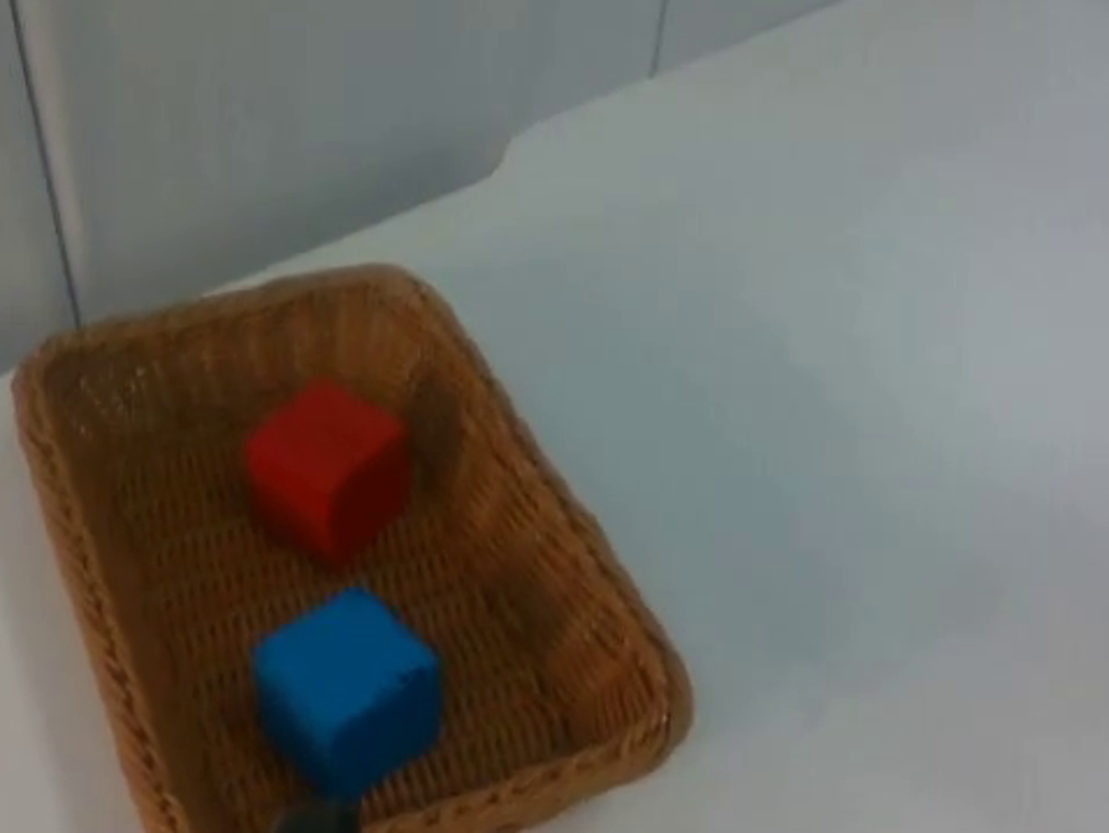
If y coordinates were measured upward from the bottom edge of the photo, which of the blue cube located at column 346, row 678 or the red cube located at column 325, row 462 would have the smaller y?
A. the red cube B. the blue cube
B.
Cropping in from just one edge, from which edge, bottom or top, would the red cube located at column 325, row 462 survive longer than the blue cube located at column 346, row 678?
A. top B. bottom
B.
